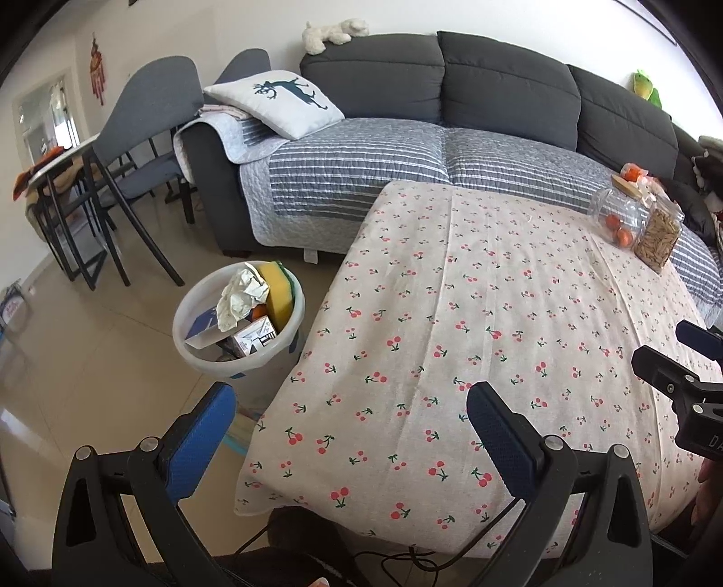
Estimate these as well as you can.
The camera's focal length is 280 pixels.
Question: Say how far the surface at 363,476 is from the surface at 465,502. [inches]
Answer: 3.2

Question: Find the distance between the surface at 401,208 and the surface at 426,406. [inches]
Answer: 14.4

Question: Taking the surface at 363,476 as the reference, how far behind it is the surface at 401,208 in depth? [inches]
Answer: 11.5

